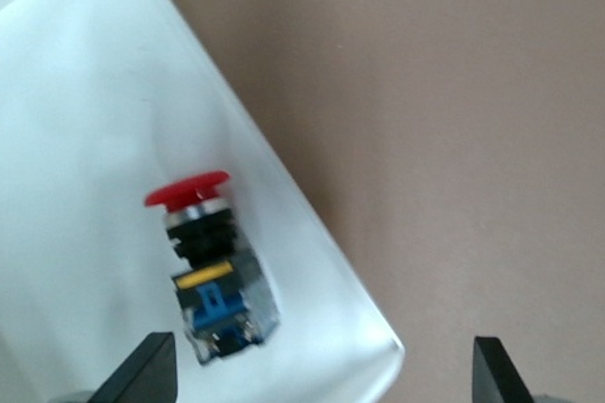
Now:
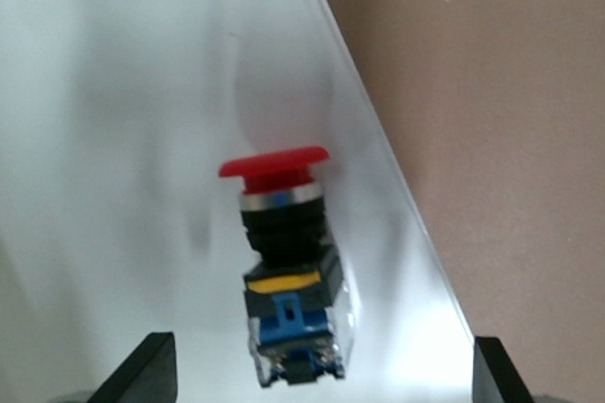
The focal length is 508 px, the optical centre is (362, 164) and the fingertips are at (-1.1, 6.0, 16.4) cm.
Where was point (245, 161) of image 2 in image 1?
[163, 190]
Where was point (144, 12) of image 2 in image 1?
[70, 96]
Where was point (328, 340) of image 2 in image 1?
[246, 315]
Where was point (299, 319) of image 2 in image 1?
[221, 304]
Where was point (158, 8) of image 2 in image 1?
[79, 91]
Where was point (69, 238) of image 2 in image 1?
[36, 286]
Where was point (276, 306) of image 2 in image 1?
[201, 297]
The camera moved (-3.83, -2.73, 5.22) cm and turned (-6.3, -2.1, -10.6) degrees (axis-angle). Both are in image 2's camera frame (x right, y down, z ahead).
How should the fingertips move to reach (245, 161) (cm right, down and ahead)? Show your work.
Same point in image 1: (163, 190)
Lens distortion: small
Without the rotation = (163, 190) rotated by (6.3, 2.1, 10.6) degrees = (187, 99)
Disparity in y = 99 - 161 = -62 px
Pixels from centre = 99 - 164 = -65 px
Depth = (focal length × move down - pixels from centre × move ahead) / disparity = (508 × (-2.73) - (-65) × 5.22) / (-62) = (-1386.84 - (-339.3)) / (-62) = -1047.54 / (-62) = 16.9 cm
Right of the camera = (x - centre x) × depth / focal length = (245 - 362) × 16.9 / 508 = -3.9 cm
Down from the camera = (y - centre y) × depth / focal length = (161 - 164) × 16.9 / 508 = -0.1 cm
From the fingertips = (right, down, depth) - fingertips = (-3.9, -0.1, 16.9) - (-1.1, 6.0, 16.4) = (-2.8, -6.1, 0.5) cm
Between the fingers? no
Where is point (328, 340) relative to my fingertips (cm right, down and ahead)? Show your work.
Same point in image 1: (246, 315)
Lens distortion: small
Without the rotation = (246, 315) rotated by (6.3, 2.1, 10.6) degrees = (248, 234)
Disparity in y = 234 - 340 = -106 px
Pixels from centre = 234 - 164 = 70 px
Depth = (focal length × move down - pixels from centre × move ahead) / disparity = (508 × (-2.73) - 70 × 5.22) / (-106) = (-1386.84 - 365.4) / (-106) = -1752.24 / (-106) = 16.5 cm
Right of the camera = (x - centre x) × depth / focal length = (328 - 362) × 16.5 / 508 = -1.1 cm
Down from the camera = (y - centre y) × depth / focal length = (340 - 164) × 16.5 / 508 = 5.7 cm
From the fingertips = (right, down, depth) - fingertips = (-1.1, 5.7, 16.5) - (-1.1, 6.0, 16.4) = (0.0, -0.3, 0.1) cm
Between the fingers? yes
